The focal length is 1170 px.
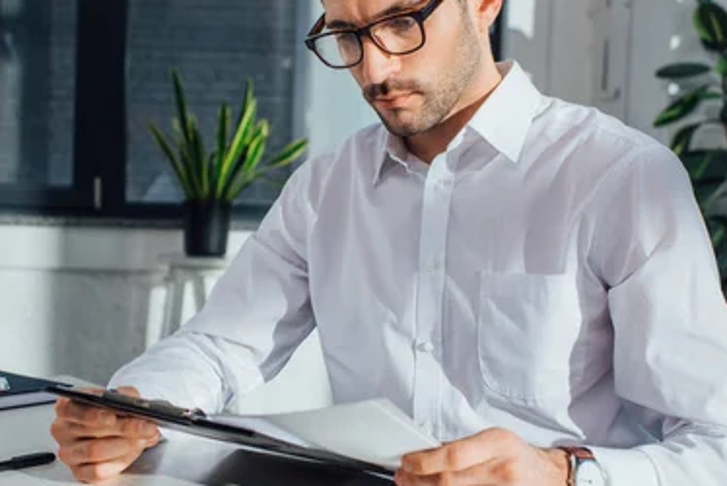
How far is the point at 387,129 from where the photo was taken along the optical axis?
5.49 feet

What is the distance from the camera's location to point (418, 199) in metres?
1.66

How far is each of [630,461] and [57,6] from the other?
296 centimetres

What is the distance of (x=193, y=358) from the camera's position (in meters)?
1.61

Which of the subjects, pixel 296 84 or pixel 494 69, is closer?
pixel 494 69

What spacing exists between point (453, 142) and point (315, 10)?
238 cm

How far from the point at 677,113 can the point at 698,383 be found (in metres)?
2.09

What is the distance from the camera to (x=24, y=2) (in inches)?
144

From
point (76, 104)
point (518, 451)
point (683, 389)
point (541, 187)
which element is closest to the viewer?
point (518, 451)

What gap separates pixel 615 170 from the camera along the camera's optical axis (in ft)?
4.93

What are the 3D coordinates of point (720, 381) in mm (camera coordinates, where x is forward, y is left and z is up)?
(1302, -386, -151)

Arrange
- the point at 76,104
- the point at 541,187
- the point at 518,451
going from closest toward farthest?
1. the point at 518,451
2. the point at 541,187
3. the point at 76,104

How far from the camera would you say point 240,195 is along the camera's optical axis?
12.6 feet

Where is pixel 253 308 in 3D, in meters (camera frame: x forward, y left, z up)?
(1.75, 0.17, -0.10)

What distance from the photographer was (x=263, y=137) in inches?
135

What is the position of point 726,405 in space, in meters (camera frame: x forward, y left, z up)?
(1.29, -0.39, -0.17)

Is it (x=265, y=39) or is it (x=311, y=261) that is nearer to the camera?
(x=311, y=261)

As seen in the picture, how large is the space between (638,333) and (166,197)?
2.60 meters

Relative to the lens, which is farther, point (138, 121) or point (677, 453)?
point (138, 121)

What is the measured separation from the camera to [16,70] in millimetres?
3675

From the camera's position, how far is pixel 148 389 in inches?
58.3

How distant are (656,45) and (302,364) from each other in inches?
57.0

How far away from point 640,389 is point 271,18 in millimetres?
2720
